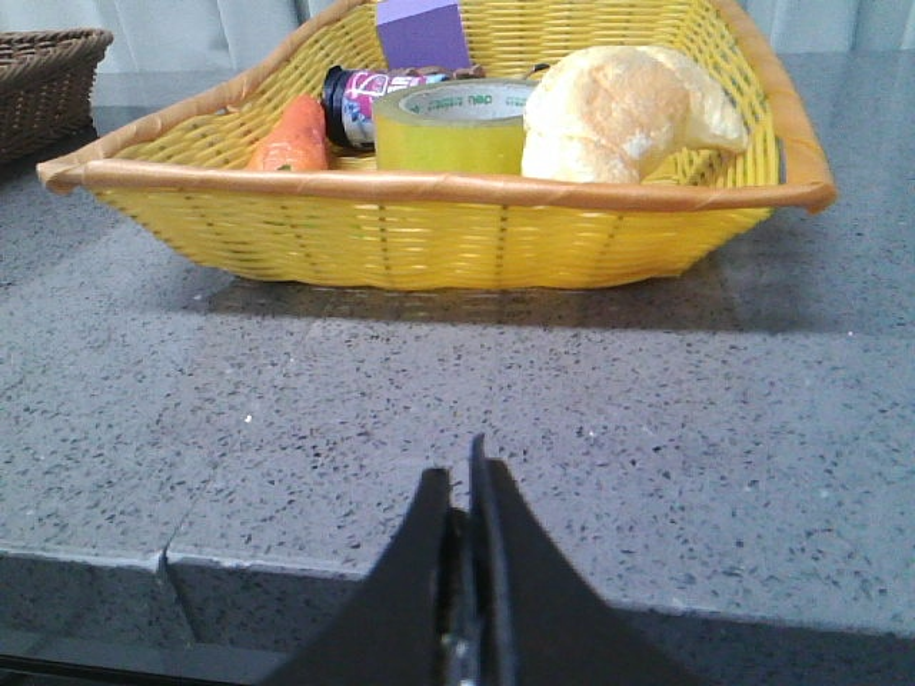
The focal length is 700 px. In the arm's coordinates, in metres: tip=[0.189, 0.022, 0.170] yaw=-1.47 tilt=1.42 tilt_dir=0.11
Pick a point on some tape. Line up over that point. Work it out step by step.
Tape: pixel (452, 125)
Spot straight below the gripper: below the image
Error right in the image ~ -0.005 m
Error up in the image ~ 0.242 m
Image right, in the arm's axes = (cos(yaw), sin(yaw)) = (cos(-1.47), sin(-1.47)) = (0.101, -0.995)
Image up, in the arm's axes = (-sin(yaw), cos(yaw)) = (0.995, 0.101)
Move = error right * image right + error up * image up = -0.005 * (0.101, -0.995) + 0.242 * (0.995, 0.101) = (0.240, 0.029) m
Target = tip + move = (0.189, 0.022) + (0.240, 0.029) = (0.429, 0.051) m
Length of the move = sqrt(0.240**2 + 0.029**2) = 0.242 m
Lined up before the move (within 0.02 m)? 0.242 >= 0.02, so no
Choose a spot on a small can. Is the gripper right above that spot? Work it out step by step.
Small can: pixel (350, 89)
Spot straight below the gripper: below the image
Error right in the image ~ -0.070 m
Error up in the image ~ 0.376 m
Image right, in the arm's axes = (cos(yaw), sin(yaw)) = (cos(-1.47), sin(-1.47)) = (0.101, -0.995)
Image up, in the arm's axes = (-sin(yaw), cos(yaw)) = (0.995, 0.101)
Move = error right * image right + error up * image up = -0.070 * (0.101, -0.995) + 0.376 * (0.995, 0.101) = (0.367, 0.108) m
Target = tip + move = (0.189, 0.022) + (0.367, 0.108) = (0.556, 0.130) m
Length of the move = sqrt(0.367**2 + 0.108**2) = 0.383 m
Lined up (within 0.02 m)? 0.383 >= 0.02, so no
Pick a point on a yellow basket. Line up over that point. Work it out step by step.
Yellow basket: pixel (350, 225)
Spot straight below the gripper: below the image
Error right in the image ~ -0.046 m
Error up in the image ~ 0.174 m
Image right, in the arm's axes = (cos(yaw), sin(yaw)) = (cos(-1.47), sin(-1.47)) = (0.101, -0.995)
Image up, in the arm's axes = (-sin(yaw), cos(yaw)) = (0.995, 0.101)
Move = error right * image right + error up * image up = -0.046 * (0.101, -0.995) + 0.174 * (0.995, 0.101) = (0.168, 0.063) m
Target = tip + move = (0.189, 0.022) + (0.168, 0.063) = (0.357, 0.085) m
Length of the move = sqrt(0.168**2 + 0.063**2) = 0.179 m
Lined up before the move (within 0.02 m)? 0.179 >= 0.02, so no
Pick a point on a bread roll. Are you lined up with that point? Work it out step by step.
Bread roll: pixel (615, 107)
Spot straight below the gripper: below the image
Error right in the image ~ 0.062 m
Error up in the image ~ 0.201 m
Image right, in the arm's axes = (cos(yaw), sin(yaw)) = (cos(-1.47), sin(-1.47)) = (0.101, -0.995)
Image up, in the arm's axes = (-sin(yaw), cos(yaw)) = (0.995, 0.101)
Move = error right * image right + error up * image up = 0.062 * (0.101, -0.995) + 0.201 * (0.995, 0.101) = (0.206, -0.041) m
Target = tip + move = (0.189, 0.022) + (0.206, -0.041) = (0.395, -0.019) m
Length of the move = sqrt(0.206**2 + (-0.041)**2) = 0.210 m
Lined up (within 0.02 m)? 0.210 >= 0.02, so no
